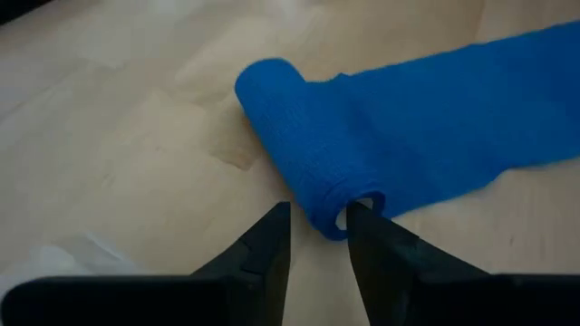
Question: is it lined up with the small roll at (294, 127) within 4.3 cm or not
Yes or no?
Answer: Yes

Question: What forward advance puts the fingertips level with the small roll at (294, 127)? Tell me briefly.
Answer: Roughly 3.2 cm ahead of the tips.

